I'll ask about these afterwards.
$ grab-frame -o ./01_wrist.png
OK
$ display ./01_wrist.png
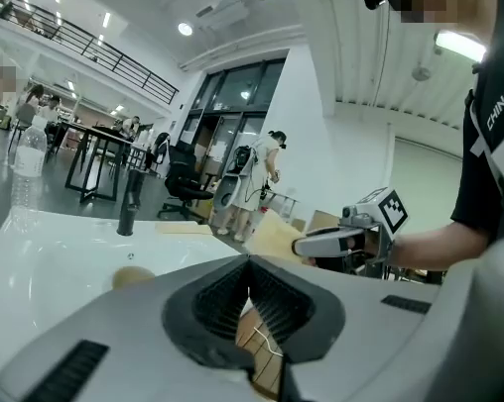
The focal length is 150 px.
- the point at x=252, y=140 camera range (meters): 3.40
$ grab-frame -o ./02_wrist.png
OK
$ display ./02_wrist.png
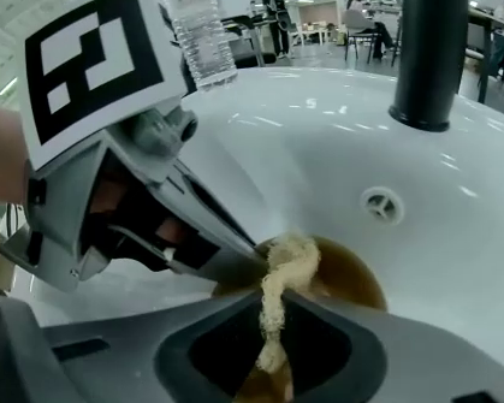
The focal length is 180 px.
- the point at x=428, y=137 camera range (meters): 0.07
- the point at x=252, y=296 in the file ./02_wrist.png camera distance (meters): 0.09
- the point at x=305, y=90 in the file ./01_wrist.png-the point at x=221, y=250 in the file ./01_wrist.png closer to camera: point at x=221, y=250 in the file ./01_wrist.png
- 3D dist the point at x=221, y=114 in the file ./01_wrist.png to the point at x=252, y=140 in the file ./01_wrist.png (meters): 1.49
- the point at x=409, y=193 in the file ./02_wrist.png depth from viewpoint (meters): 0.08
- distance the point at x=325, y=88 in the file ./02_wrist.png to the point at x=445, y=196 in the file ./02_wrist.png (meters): 0.13
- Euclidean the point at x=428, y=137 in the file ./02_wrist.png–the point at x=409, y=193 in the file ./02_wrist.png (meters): 0.04
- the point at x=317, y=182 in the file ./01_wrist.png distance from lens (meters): 2.33
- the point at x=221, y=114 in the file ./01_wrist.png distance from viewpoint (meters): 3.89
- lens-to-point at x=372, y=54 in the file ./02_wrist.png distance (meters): 2.08
